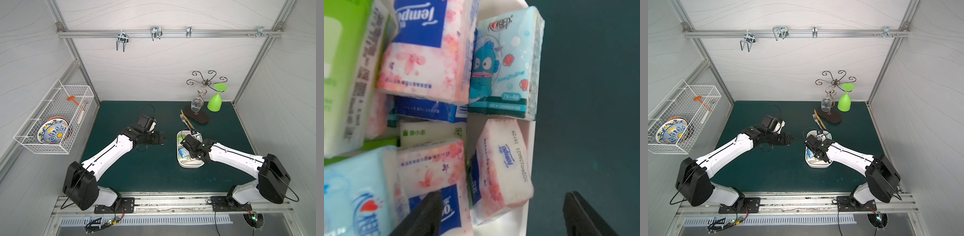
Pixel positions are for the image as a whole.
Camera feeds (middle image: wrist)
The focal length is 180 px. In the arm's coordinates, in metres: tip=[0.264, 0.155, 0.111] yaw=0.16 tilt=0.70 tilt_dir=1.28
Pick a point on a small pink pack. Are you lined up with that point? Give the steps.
Small pink pack: pixel (500, 168)
Spot straight below the gripper: (494, 193)
Error right in the image ≈ 0.004 m
Error up in the image ≈ 0.014 m
Image right, in the arm's axes = (cos(yaw), sin(yaw)) = (cos(0.16), sin(0.16)) = (0.987, 0.159)
Image up, in the arm's axes = (-sin(yaw), cos(yaw)) = (-0.159, 0.987)
Move = error right × image right + error up × image up = 0.004 × (0.987, 0.159) + 0.014 × (-0.159, 0.987) = (0.002, 0.014) m
New position = tip + move = (0.264, 0.155) + (0.002, 0.014) = (0.266, 0.169) m
Distance to move = √(0.002² + 0.014²) = 0.014 m
Lined up (within 0.02 m)? 0.014 < 0.02, so yes
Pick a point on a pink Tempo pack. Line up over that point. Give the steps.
Pink Tempo pack: pixel (429, 37)
Spot straight below the gripper: (494, 193)
Error right in the image ≈ -0.044 m
Error up in the image ≈ 0.084 m
Image right, in the arm's axes = (cos(yaw), sin(yaw)) = (cos(0.16), sin(0.16)) = (0.987, 0.159)
Image up, in the arm's axes = (-sin(yaw), cos(yaw)) = (-0.159, 0.987)
Move = error right × image right + error up × image up = -0.044 × (0.987, 0.159) + 0.084 × (-0.159, 0.987) = (-0.057, 0.076) m
New position = tip + move = (0.264, 0.155) + (-0.057, 0.076) = (0.207, 0.231) m
Distance to move = √((-0.057)² + 0.076²) = 0.095 m
Already lined up (within 0.02 m)? 0.095 ≥ 0.02, so no
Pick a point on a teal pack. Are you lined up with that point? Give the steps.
Teal pack: pixel (504, 62)
Spot straight below the gripper: (494, 193)
Error right in the image ≈ 0.008 m
Error up in the image ≈ 0.084 m
Image right, in the arm's axes = (cos(yaw), sin(yaw)) = (cos(0.16), sin(0.16)) = (0.987, 0.159)
Image up, in the arm's axes = (-sin(yaw), cos(yaw)) = (-0.159, 0.987)
Move = error right × image right + error up × image up = 0.008 × (0.987, 0.159) + 0.084 × (-0.159, 0.987) = (-0.005, 0.084) m
New position = tip + move = (0.264, 0.155) + (-0.005, 0.084) = (0.259, 0.239) m
Distance to move = √((-0.005)² + 0.084²) = 0.084 m
Lined up (within 0.02 m)? 0.084 ≥ 0.02, so no
